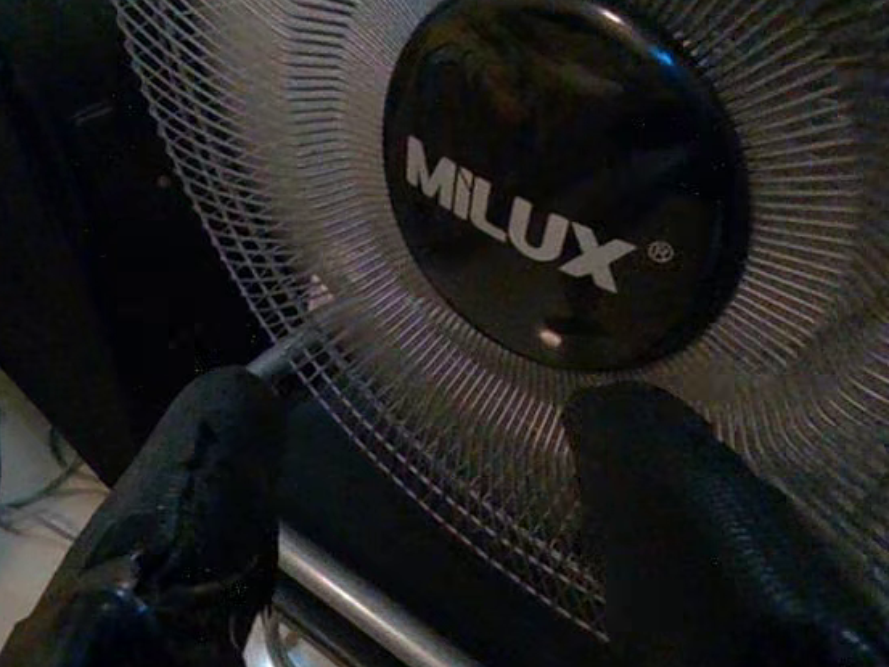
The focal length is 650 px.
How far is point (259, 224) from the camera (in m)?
0.298
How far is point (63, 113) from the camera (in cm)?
46.0
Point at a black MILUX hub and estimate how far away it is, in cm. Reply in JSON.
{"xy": [568, 171], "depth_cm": 13.7}
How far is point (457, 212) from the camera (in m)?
0.167
